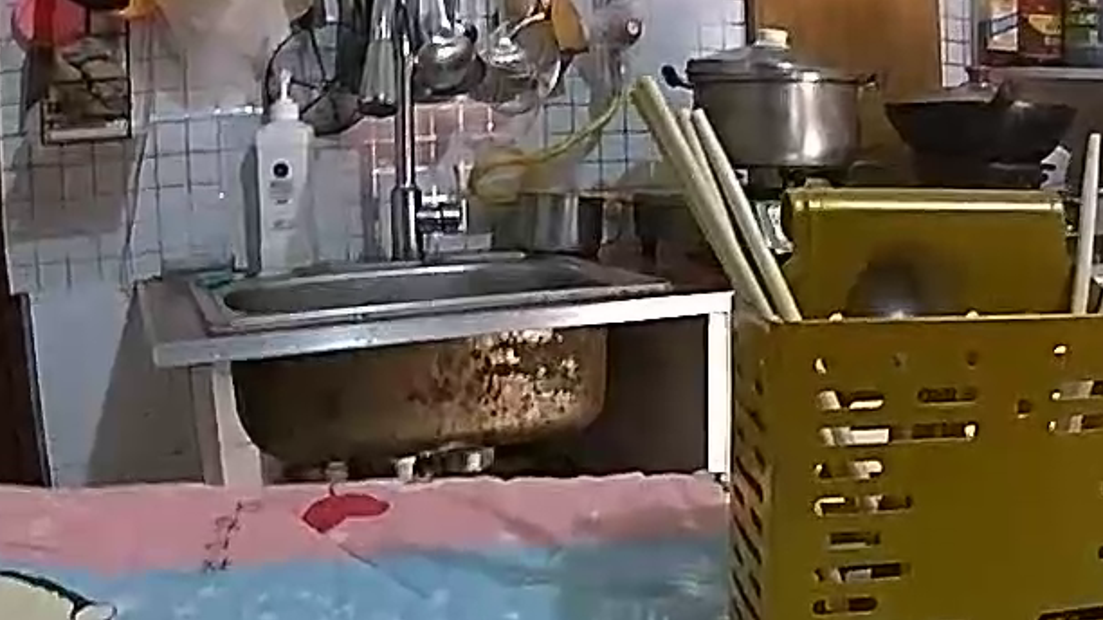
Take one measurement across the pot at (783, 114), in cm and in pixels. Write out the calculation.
True span ≈ 25.7 cm
Opposite edges: (687, 69), (858, 145)
Span in the image = √((858 - 687)² + (145 - 69)²) = 187 px
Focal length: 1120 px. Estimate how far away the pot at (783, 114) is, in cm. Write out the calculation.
Depth = focal length · true span / span in the image = 1120 · 25.7 / 187 = 153.9 cm
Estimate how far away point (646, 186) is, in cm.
166.5
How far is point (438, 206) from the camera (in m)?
1.62
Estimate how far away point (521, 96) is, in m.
1.64
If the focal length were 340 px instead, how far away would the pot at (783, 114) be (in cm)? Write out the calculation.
Depth = focal length · true span / span in the image = 340 · 25.7 / 187 = 46.7 cm
